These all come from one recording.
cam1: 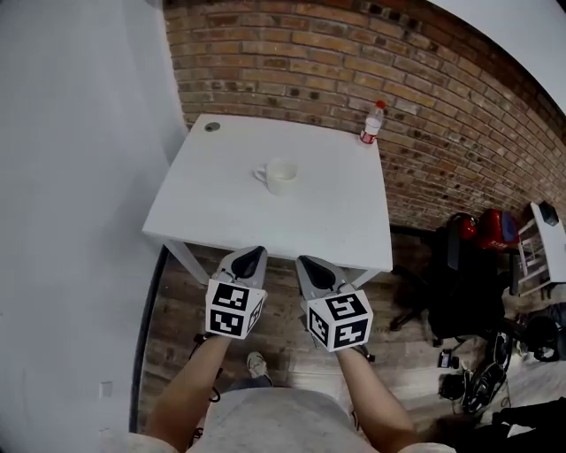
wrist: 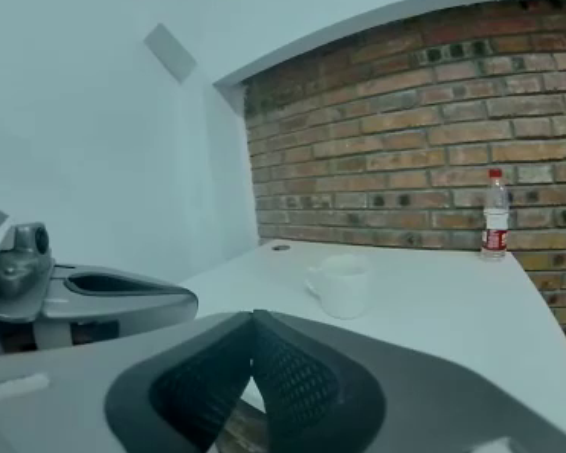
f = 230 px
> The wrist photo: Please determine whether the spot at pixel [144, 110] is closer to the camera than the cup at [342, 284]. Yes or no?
No.
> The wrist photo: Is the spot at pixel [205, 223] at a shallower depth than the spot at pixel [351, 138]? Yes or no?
No.
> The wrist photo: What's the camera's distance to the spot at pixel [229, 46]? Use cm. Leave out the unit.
66.9
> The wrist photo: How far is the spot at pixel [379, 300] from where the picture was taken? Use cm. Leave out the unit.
44.4
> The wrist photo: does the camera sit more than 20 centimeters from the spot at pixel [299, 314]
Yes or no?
Yes.
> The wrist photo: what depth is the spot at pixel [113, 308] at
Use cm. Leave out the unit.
10.5
